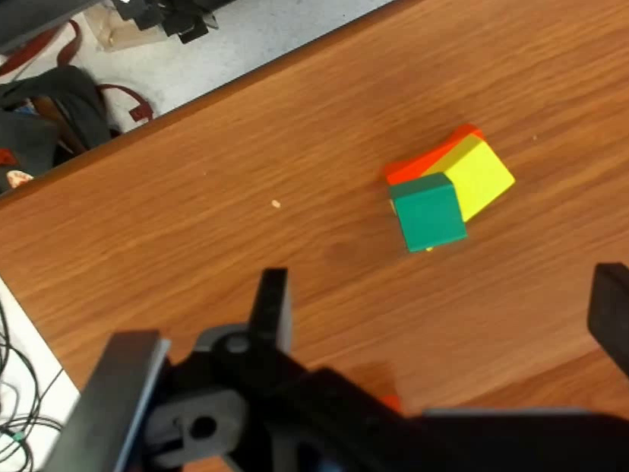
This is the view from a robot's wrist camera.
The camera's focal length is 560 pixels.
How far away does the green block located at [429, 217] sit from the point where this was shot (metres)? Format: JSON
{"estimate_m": 0.26}
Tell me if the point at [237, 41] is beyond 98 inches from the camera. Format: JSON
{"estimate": false}
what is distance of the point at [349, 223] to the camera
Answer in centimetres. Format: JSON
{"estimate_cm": 36}
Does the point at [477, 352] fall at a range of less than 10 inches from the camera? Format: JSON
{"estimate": false}
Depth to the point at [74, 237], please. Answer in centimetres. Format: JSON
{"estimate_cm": 37}
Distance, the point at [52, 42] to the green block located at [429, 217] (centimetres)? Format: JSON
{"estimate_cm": 104}
